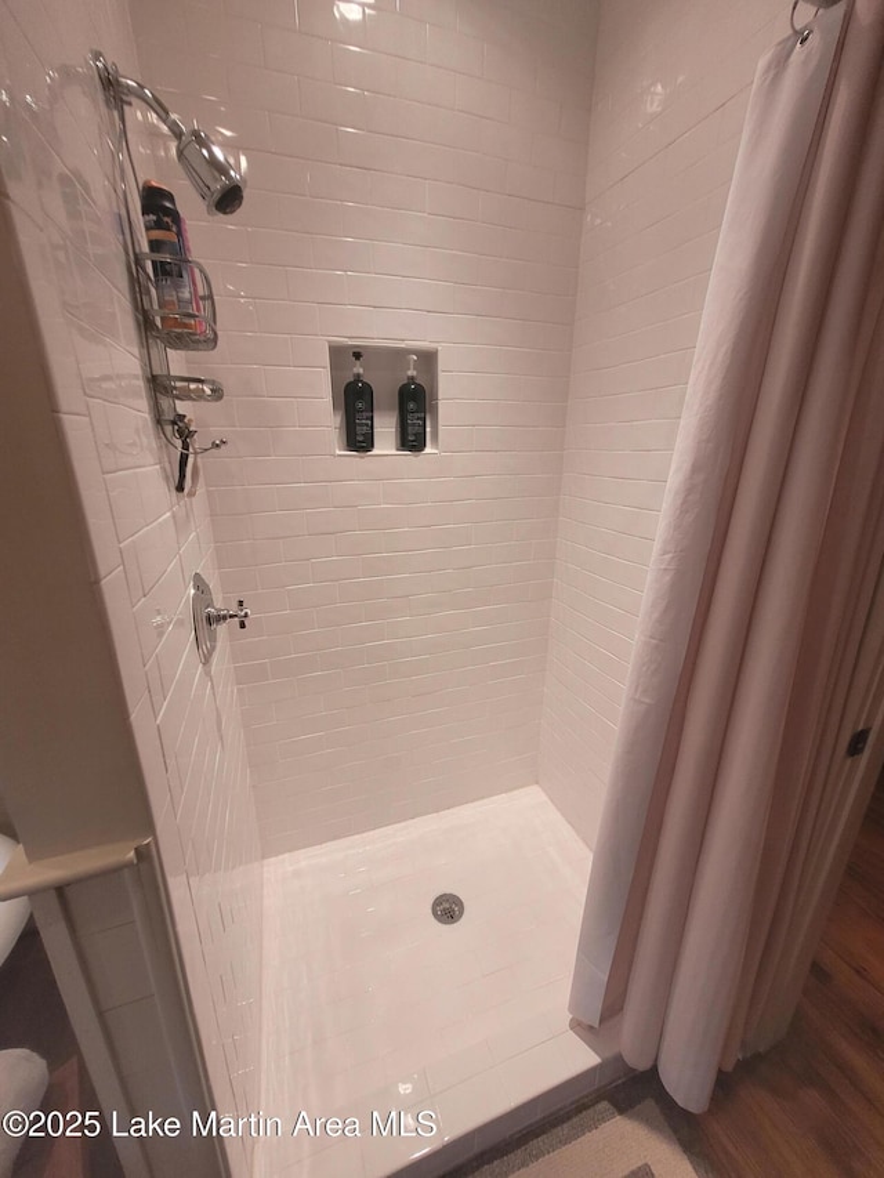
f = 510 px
what depth is the black pump bottle at 359,410 at
(Unit: centimeters) Answer in JSON.

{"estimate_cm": 117.1}

What's the range from the camera to the dark toiletry bottle at 167,257 in centimeters? Answer in JSON.

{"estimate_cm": 66.7}

checking depth order, pixel 386,459 or the hanging shower caddy at 183,269 nearer the camera? Answer in JSON.

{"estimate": "hanging shower caddy at 183,269"}

